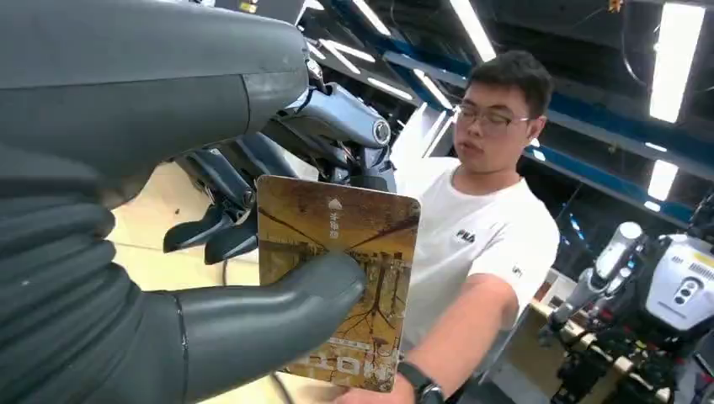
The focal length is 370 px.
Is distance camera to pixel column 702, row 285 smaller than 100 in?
yes
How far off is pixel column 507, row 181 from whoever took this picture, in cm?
about 80.0 cm
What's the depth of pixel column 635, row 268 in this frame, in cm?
about 165.9 cm
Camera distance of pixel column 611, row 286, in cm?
about 169.6 cm
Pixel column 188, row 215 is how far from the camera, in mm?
about 600 mm
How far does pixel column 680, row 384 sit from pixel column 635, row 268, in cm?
about 48.1 cm
